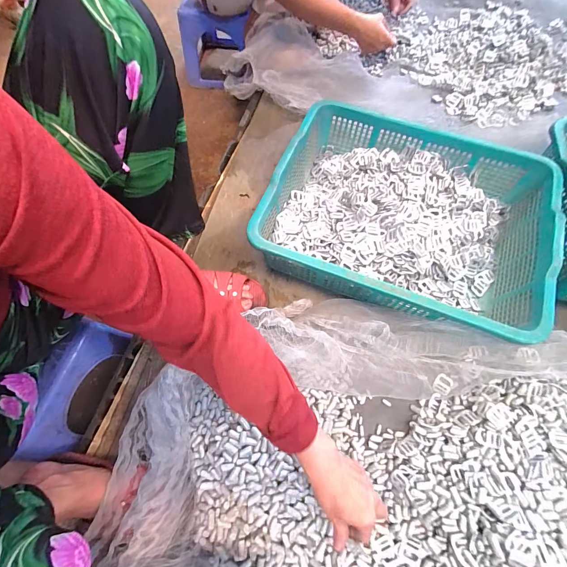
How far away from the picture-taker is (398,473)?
1.461ft

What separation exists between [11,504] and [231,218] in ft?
1.749

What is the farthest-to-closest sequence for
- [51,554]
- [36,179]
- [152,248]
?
[51,554], [152,248], [36,179]

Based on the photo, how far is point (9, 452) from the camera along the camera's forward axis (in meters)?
0.299

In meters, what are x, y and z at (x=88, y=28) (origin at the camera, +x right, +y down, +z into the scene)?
(-0.151, -0.197, 0.243)

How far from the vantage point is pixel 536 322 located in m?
0.464

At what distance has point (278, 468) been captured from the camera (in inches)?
16.71

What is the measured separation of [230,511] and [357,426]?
223mm

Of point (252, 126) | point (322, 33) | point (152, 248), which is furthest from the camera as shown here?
point (322, 33)

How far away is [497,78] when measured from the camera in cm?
86.3

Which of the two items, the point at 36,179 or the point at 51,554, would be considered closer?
the point at 36,179

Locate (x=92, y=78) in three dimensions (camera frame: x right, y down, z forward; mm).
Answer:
(-158, -169, 258)

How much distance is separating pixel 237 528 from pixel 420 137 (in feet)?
2.452

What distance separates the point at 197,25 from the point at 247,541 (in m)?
1.273

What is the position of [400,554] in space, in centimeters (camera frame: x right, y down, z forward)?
(15.8, 36.6, 41.3)

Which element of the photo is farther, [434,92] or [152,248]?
[434,92]

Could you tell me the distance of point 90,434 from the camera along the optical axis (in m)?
0.497

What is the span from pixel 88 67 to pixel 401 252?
48.3 cm

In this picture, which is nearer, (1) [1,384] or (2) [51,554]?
(2) [51,554]

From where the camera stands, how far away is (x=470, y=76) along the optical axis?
891 mm

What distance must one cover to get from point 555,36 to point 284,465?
4.997 feet

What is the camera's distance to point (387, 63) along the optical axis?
3.007 ft

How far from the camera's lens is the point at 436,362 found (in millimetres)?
475
